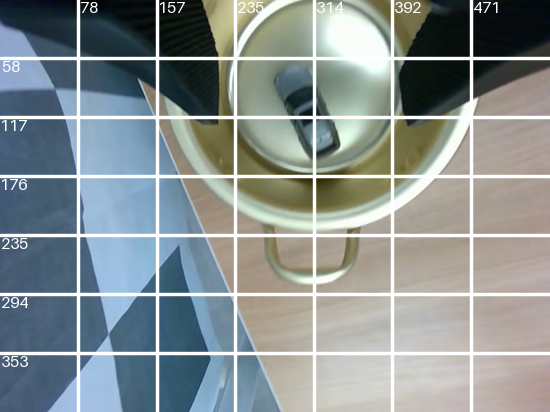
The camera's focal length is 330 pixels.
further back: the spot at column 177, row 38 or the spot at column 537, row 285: the spot at column 537, row 285
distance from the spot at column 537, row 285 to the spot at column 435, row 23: 0.25 meters
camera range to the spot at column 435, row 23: 0.09 meters
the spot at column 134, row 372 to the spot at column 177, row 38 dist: 0.25 meters
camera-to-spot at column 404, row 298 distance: 0.27 meters
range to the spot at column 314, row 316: 0.29 meters
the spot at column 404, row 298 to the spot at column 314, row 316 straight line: 0.08 meters
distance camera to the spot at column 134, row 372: 0.24 meters
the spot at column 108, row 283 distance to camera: 0.22 meters
